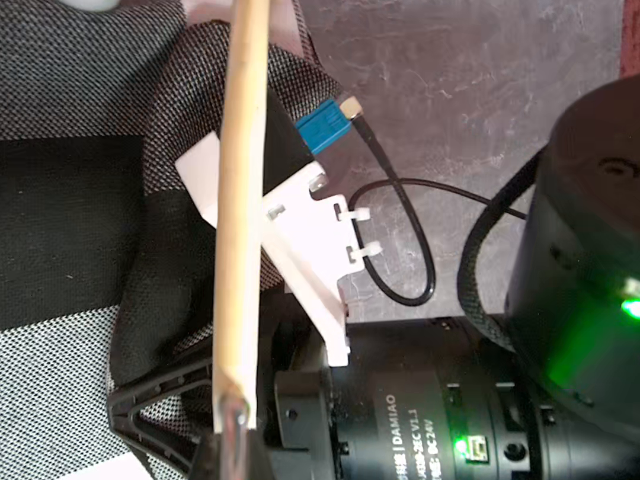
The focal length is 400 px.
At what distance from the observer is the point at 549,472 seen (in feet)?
0.429

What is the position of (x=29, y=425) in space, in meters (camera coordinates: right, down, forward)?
(-0.129, 0.078, 0.157)

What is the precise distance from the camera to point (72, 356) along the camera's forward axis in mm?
165

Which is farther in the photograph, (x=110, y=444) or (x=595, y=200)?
(x=110, y=444)

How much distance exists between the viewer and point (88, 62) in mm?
149

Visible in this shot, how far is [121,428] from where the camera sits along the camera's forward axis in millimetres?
163

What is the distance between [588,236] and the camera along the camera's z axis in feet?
0.293

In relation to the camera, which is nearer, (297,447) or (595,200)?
(595,200)

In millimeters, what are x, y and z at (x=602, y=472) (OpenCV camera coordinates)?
(73, 58, 130)

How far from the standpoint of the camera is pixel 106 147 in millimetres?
162

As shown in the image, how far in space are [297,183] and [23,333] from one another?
0.133m

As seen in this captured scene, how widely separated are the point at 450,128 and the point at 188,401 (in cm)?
25.8

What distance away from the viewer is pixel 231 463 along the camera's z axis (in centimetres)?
7.9

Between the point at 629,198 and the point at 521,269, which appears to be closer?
the point at 629,198

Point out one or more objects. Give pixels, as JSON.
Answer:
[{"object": "pale hanger", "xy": [239, 217]}]

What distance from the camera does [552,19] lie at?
0.388m

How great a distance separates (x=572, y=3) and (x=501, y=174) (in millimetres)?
166

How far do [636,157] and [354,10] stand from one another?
19.7 cm
